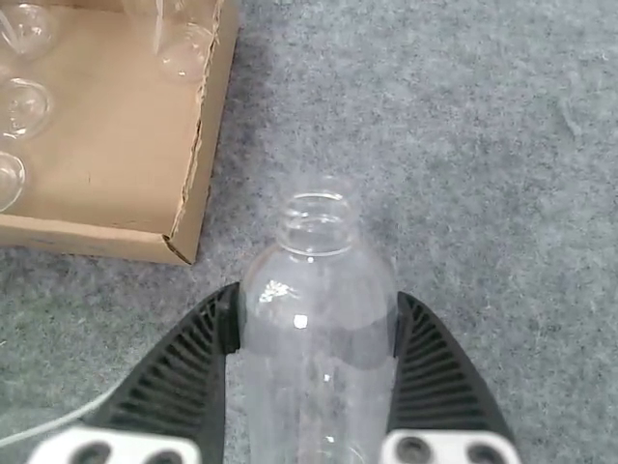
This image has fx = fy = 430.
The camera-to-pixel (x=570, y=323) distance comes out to 239 millimeters.
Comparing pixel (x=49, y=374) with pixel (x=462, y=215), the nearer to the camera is pixel (x=49, y=374).
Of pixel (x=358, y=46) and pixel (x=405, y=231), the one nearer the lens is pixel (x=405, y=231).
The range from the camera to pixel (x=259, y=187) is 259 millimeters.
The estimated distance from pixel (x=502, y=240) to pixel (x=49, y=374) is 255 millimeters.
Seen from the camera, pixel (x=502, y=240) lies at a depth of 253 millimeters.
